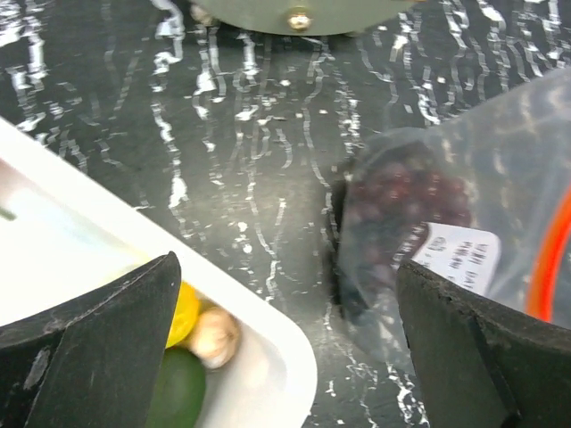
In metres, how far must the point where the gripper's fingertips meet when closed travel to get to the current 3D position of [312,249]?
0.239

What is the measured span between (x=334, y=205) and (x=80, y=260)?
23.9cm

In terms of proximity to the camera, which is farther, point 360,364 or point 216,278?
point 360,364

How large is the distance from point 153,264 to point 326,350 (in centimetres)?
28.9

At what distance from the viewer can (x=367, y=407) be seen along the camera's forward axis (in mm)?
386

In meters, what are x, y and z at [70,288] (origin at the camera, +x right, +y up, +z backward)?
(-0.182, -0.063, -0.326)

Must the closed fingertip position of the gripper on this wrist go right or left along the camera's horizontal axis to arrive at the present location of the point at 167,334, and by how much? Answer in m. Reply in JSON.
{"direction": "left", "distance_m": 0.042}

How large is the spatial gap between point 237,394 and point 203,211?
6.41 inches

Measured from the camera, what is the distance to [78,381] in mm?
80

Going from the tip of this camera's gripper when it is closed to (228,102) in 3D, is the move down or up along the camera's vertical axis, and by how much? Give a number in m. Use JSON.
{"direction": "up", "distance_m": 0.128}

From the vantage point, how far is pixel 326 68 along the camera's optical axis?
1.334 ft

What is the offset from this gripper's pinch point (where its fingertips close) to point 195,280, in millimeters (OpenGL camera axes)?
(-50, -17, -66)

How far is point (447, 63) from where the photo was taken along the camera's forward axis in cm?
44.6

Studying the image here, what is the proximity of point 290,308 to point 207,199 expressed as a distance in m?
0.132

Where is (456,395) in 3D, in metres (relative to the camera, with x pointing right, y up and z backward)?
(0.042, -0.045, -0.093)

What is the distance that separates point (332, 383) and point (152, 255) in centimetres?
25.3

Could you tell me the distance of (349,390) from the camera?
0.383m

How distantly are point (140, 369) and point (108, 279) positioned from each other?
249 mm

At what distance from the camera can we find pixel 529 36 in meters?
0.482

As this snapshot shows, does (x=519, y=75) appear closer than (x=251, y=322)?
No

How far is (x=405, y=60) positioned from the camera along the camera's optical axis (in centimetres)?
43.2

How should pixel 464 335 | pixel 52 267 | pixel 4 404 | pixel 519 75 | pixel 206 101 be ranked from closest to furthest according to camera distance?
pixel 4 404 → pixel 464 335 → pixel 52 267 → pixel 206 101 → pixel 519 75

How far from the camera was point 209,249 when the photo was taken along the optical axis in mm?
361

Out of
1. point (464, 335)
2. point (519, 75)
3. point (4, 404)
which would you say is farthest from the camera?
point (519, 75)

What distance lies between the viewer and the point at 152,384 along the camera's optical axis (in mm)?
122

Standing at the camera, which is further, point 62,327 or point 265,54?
point 265,54

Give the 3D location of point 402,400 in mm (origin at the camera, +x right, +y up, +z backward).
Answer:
(123, -195, -397)
